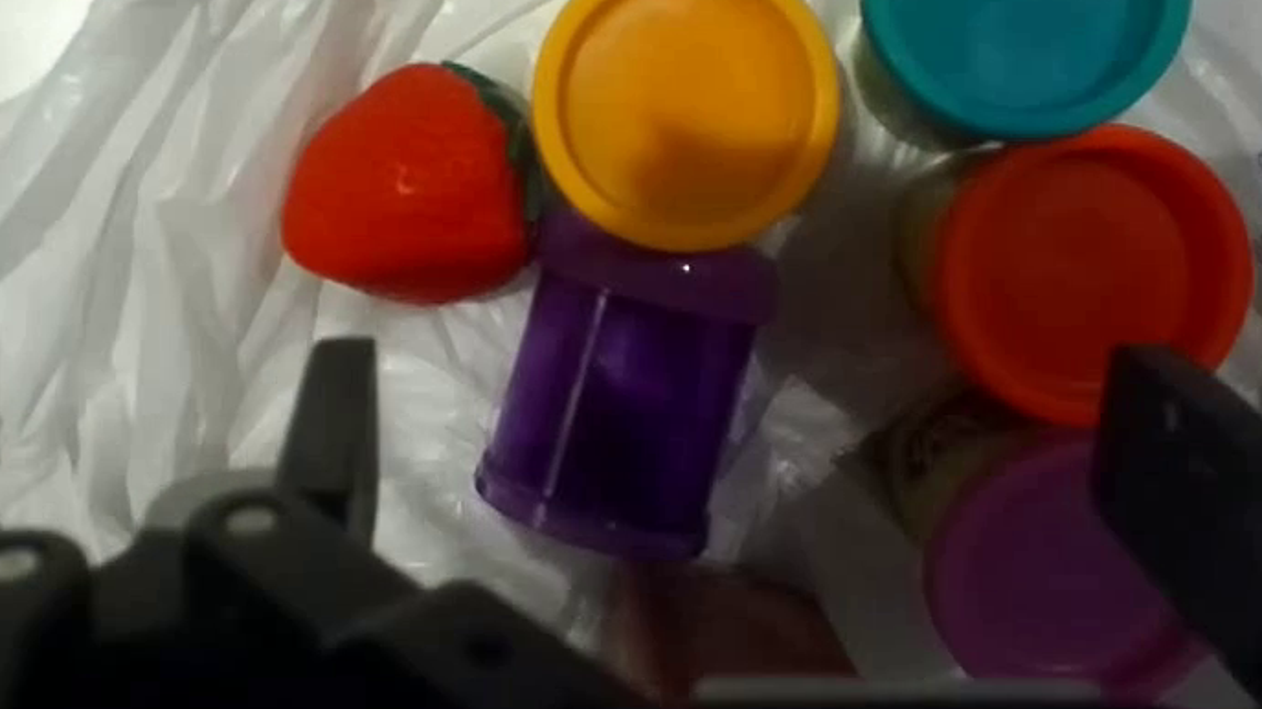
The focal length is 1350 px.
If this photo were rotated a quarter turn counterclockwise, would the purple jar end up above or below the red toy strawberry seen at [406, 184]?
above
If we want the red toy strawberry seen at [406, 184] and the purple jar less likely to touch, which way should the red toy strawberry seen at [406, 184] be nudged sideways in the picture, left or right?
left
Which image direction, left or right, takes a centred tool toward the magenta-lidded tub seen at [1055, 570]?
right
